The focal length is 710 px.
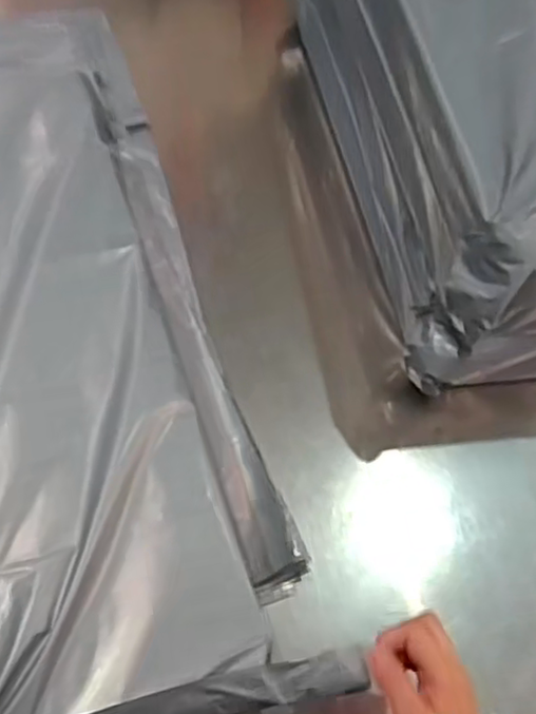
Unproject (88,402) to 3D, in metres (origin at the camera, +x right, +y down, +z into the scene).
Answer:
(-0.141, 0.037, 0.545)

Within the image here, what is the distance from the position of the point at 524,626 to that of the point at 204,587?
12.84 inches

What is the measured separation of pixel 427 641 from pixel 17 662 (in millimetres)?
282

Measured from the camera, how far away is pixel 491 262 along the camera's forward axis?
59.0 cm

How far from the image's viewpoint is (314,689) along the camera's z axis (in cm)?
48.0

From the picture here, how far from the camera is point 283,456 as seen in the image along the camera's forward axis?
2.296 ft

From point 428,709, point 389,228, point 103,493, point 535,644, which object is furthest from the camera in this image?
point 389,228

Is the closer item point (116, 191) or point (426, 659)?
point (426, 659)

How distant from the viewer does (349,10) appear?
0.835m

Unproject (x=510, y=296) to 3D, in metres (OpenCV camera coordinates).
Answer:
(0.190, -0.044, 0.586)

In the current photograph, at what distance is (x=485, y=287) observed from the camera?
1.945ft

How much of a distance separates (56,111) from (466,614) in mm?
611

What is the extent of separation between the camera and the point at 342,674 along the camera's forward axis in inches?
19.06

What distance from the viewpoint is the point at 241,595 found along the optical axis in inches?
19.68

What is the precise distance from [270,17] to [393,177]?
2.795 feet

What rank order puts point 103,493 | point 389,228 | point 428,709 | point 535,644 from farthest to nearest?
point 389,228
point 535,644
point 103,493
point 428,709

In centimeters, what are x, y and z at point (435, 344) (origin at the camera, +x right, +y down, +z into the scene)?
(15.7, -0.8, 69.5)

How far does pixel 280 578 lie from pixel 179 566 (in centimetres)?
12.8

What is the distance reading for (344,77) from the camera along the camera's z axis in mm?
880

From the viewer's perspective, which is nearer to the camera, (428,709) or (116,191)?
(428,709)

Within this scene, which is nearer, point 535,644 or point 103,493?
point 103,493

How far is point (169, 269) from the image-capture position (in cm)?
76.2

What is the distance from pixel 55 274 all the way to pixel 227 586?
29.4 cm
